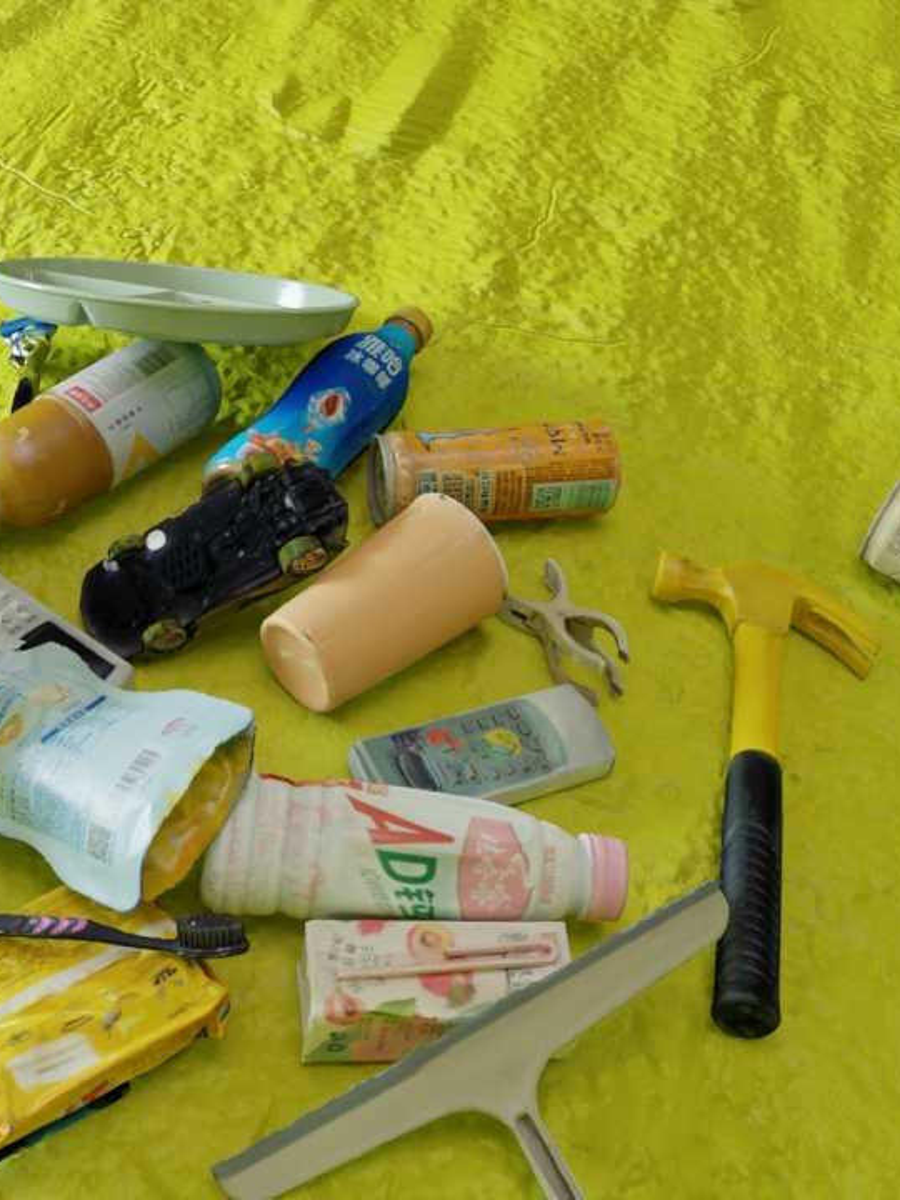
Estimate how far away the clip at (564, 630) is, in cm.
85.7
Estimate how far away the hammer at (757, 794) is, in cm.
79.9
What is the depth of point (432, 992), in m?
0.660
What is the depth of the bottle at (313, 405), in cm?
93.8
